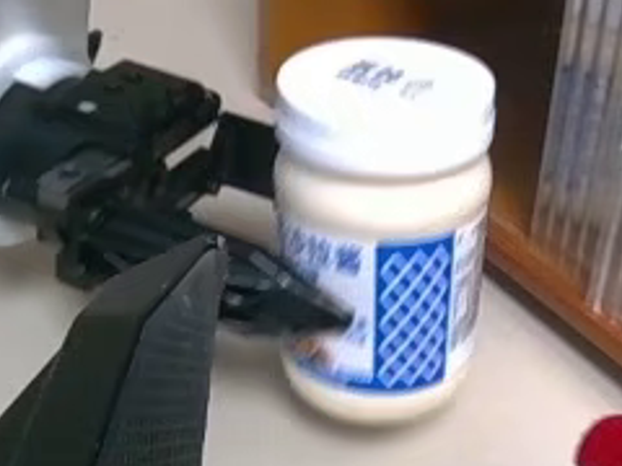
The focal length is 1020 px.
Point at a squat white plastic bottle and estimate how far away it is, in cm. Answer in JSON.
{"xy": [384, 120], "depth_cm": 24.6}
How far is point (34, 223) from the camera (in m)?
0.279
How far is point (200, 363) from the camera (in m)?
0.101
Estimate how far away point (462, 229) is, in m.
0.265
